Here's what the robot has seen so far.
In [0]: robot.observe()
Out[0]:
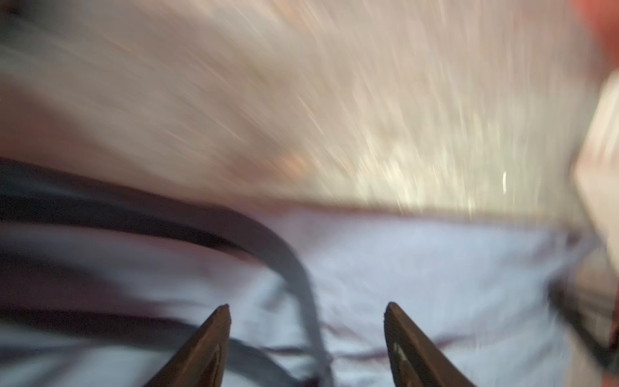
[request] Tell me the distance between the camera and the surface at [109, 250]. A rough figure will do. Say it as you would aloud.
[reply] twelve centimetres
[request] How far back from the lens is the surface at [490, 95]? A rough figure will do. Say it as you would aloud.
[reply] twenty-five centimetres
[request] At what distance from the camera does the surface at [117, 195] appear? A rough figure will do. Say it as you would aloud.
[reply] twelve centimetres
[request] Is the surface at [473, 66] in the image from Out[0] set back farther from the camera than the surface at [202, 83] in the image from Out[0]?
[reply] yes
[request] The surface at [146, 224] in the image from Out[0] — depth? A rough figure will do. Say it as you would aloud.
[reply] twelve centimetres
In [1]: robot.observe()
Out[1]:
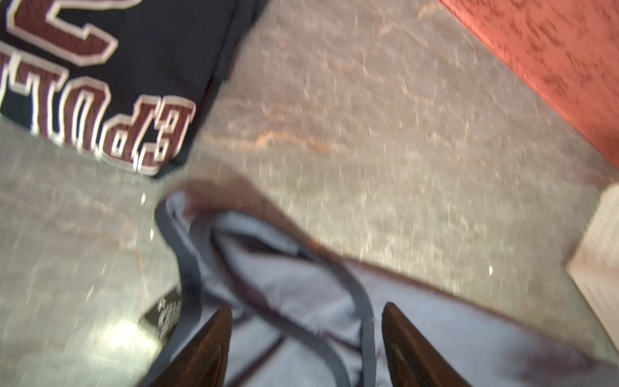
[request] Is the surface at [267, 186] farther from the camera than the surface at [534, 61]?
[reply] no
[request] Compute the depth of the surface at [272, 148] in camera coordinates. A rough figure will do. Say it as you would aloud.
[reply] twenty-two centimetres
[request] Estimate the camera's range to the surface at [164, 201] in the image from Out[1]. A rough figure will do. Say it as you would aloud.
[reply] eighteen centimetres
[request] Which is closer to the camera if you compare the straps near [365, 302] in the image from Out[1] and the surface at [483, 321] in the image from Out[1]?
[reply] the straps near [365, 302] in the image from Out[1]
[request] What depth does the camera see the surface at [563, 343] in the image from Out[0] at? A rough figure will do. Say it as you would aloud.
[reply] thirty-four centimetres
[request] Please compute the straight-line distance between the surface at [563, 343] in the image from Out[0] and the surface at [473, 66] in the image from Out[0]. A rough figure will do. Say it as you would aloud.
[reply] forty-three centimetres
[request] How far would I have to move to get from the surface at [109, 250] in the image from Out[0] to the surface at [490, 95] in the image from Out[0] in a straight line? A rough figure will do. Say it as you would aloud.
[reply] thirty-seven centimetres
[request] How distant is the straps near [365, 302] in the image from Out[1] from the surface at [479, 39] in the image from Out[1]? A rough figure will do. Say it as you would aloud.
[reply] thirty-eight centimetres
